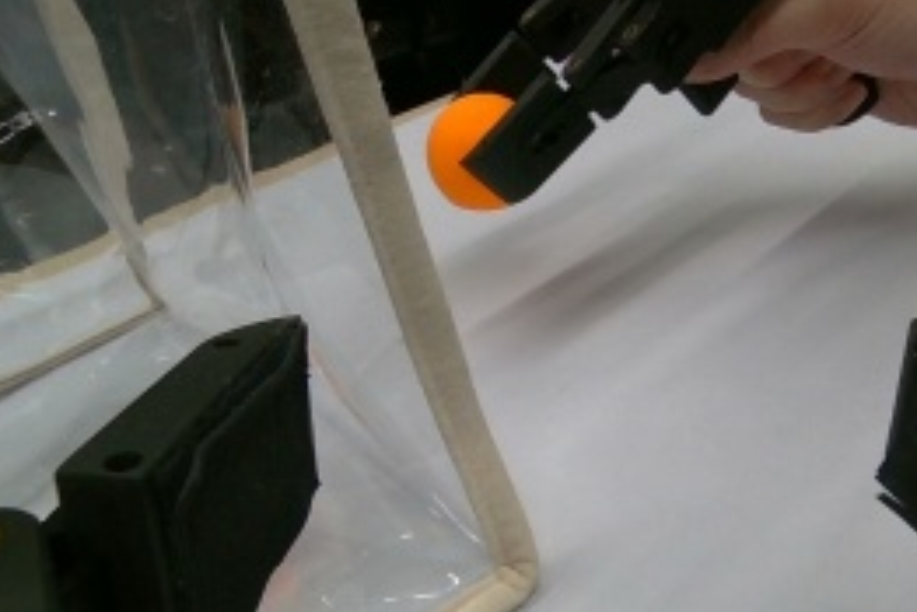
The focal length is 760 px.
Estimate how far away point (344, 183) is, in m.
0.13
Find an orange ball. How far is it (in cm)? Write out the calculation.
Pixel: (474, 113)
Edges: (465, 208), (469, 96)
Size in pixels = √((469 - 465)² + (208 - 96)²) = 112 px
Physical size ≈ 3.7 cm
Distance from the camera = focal length · physical size / size in pixels = 760 · 3.7 / 112 = 25.1 cm
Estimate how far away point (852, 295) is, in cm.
26.7
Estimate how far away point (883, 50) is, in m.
0.24
